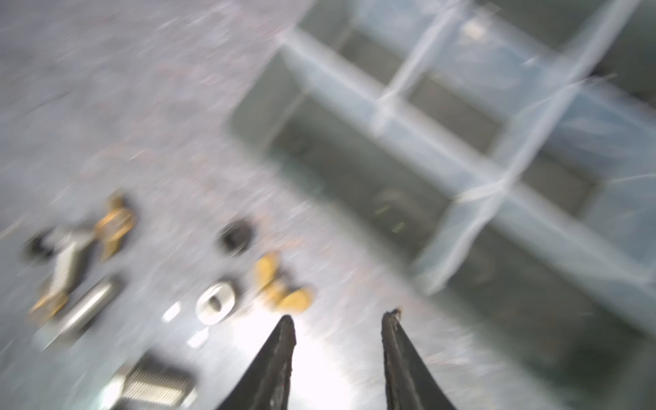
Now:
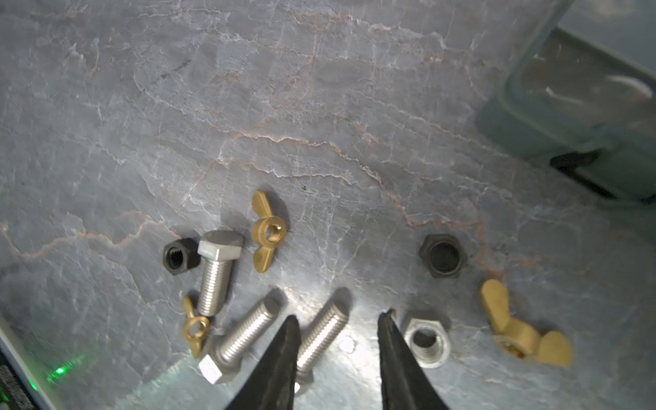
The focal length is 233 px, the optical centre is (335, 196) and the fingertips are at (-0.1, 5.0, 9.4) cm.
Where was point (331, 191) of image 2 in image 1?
[169, 195]
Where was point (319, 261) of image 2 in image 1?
[158, 246]
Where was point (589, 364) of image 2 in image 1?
[326, 310]
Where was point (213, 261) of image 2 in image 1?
[71, 246]
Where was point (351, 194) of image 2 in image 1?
[183, 197]
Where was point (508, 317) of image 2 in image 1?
[272, 281]
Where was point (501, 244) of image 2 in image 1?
[276, 232]
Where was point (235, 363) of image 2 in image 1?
[73, 331]
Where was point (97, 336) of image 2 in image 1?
out of view
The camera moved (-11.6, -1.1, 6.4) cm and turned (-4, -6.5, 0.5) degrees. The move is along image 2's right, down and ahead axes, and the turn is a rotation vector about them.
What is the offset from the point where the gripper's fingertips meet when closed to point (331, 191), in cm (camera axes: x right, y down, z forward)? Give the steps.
Same point in image 1: (169, 195)
Lens distortion: small
Without the rotation = (169, 195) rotated by (4, 6.5, -0.5) degrees = (206, 181)
Disparity in x = 206 - 331 = -125 px
Pixels from centre = 206 - 335 = -129 px
Depth = (focal length * move right - pixels from centre * move ahead) / disparity = (233 * (-11.6) - (-129) * 6.4) / (-125) = (-2702.8 - (-825.6)) / (-125) = -1877.2 / (-125) = 15.0 cm
Right of the camera = (x - centre x) * depth / focal length = (331 - 335) * 15.0 / 233 = -0.3 cm
Down from the camera = (y - centre y) * depth / focal length = (191 - 196) * 15.0 / 233 = -0.3 cm
From the fingertips = (right, down, depth) - fingertips = (-0.3, -0.3, 15.0) - (-0.1, 5.0, 9.4) = (-0.2, -5.3, 5.6) cm
Would closing now pinch that exact spot? no
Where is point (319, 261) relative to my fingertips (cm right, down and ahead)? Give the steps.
Same point in image 1: (158, 246)
Lens distortion: small
Without the rotation = (158, 246) rotated by (4, 6.5, -0.5) degrees = (199, 227)
Disparity in x = 199 - 319 = -120 px
Pixels from centre = 199 - 335 = -136 px
Depth = (focal length * move right - pixels from centre * move ahead) / disparity = (233 * (-11.6) - (-136) * 6.4) / (-120) = (-2702.8 - (-870.4)) / (-120) = -1832.4 / (-120) = 15.3 cm
Right of the camera: about -1.1 cm
Down from the camera: about 4.0 cm
From the fingertips = (right, down, depth) - fingertips = (-1.1, 4.0, 15.3) - (-0.1, 5.0, 9.4) = (-1.0, -1.0, 5.9) cm
Would closing now pinch that exact spot? no
